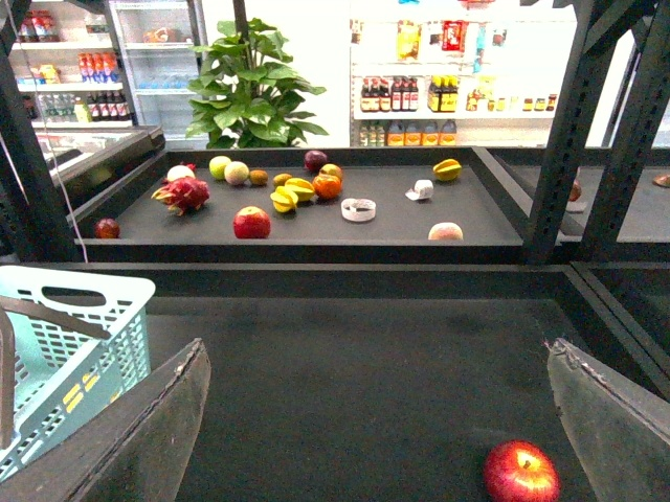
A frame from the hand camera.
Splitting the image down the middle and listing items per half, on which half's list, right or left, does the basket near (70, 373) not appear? Right.
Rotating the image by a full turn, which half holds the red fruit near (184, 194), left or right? Left.
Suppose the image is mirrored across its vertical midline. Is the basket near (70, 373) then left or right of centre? Right.
